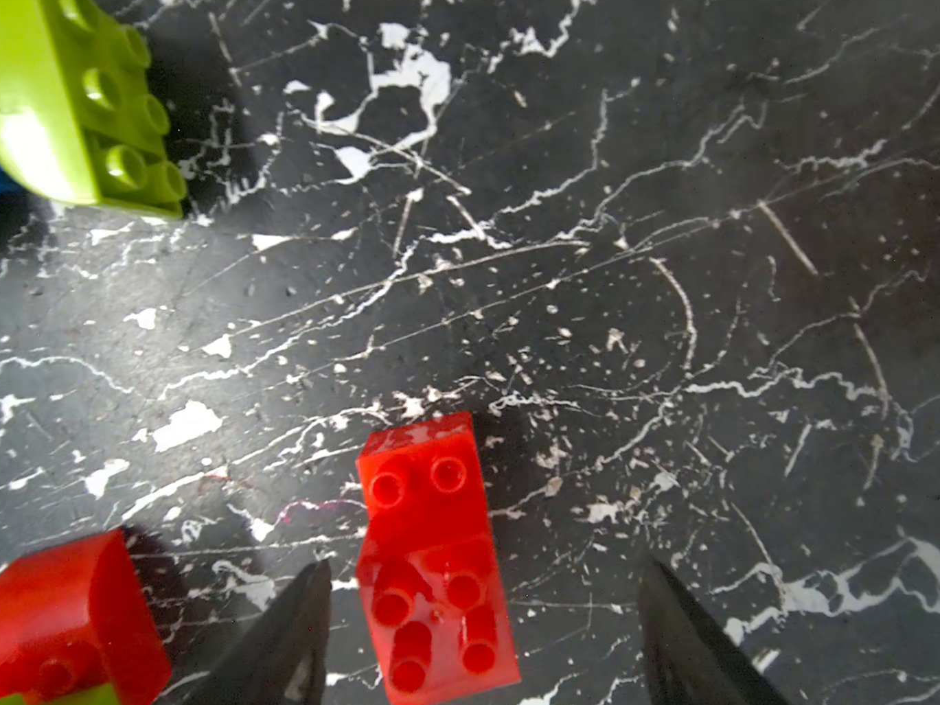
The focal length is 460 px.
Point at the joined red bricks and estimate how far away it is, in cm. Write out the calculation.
Position in the image: (435, 563)
Edge pixels: (356, 576), (496, 550)
Size in the image = √((496 - 356)² + (576 - 550)²) = 142 px
Real size ≈ 3.3 cm
Depth = focal length · real size / size in the image = 460 · 3.3 / 142 = 10.7 cm
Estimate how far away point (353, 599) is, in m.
0.147
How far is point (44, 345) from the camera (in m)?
0.133
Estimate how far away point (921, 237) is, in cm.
14.4
